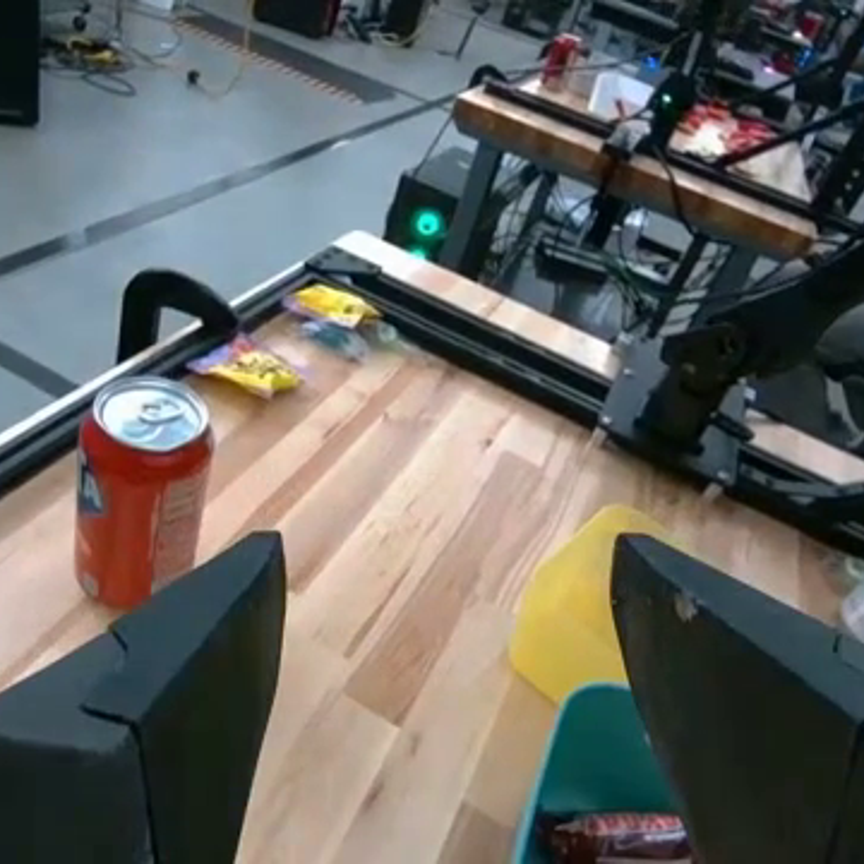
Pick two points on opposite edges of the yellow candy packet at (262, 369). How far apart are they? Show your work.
True size ≈ 7.6 cm
Edge pixels: (213, 351), (301, 383)
Size in pixels = √((301 − 213)² + (383 − 351)²) = 94 px
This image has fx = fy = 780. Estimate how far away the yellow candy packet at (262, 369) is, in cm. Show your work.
Depth = focal length × true size ÷ size in pixels = 780 × 7.6 ÷ 94 = 63.1 cm
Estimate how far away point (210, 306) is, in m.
0.64
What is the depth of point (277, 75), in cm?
451.9
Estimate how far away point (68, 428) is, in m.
0.52
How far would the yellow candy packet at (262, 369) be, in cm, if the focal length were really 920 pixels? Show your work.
Depth = focal length × true size ÷ size in pixels = 920 × 7.6 ÷ 94 = 74.4 cm
